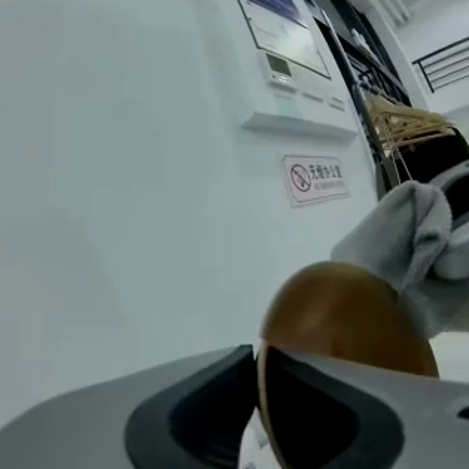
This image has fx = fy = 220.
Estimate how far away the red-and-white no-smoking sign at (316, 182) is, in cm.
54.3
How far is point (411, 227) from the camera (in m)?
0.11
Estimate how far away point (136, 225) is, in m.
0.28
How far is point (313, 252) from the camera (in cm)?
47.6
